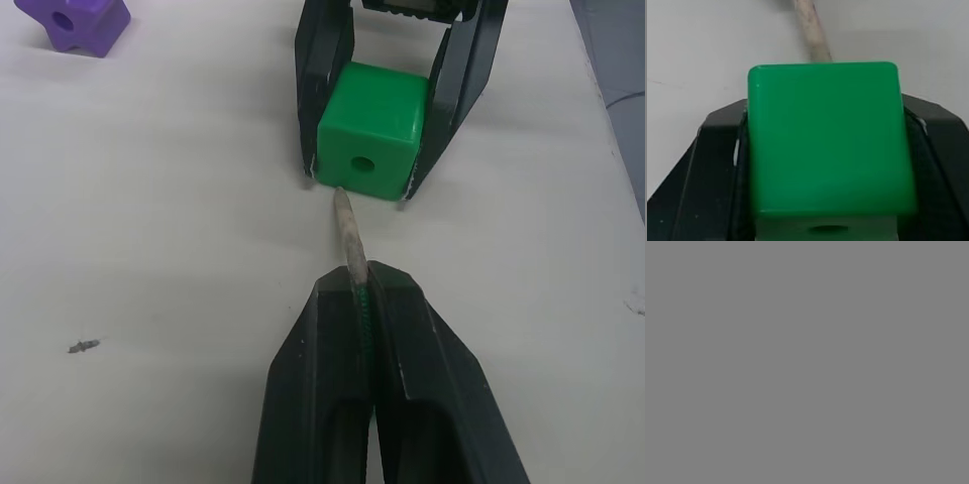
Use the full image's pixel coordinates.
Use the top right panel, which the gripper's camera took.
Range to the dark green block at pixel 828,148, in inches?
~2.9in

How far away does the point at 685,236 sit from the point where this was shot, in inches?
~2.3in

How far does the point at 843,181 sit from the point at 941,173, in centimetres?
~1.6cm

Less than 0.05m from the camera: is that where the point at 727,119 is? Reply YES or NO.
NO

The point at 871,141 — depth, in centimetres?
~7.5cm

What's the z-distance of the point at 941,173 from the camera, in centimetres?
~6.6cm

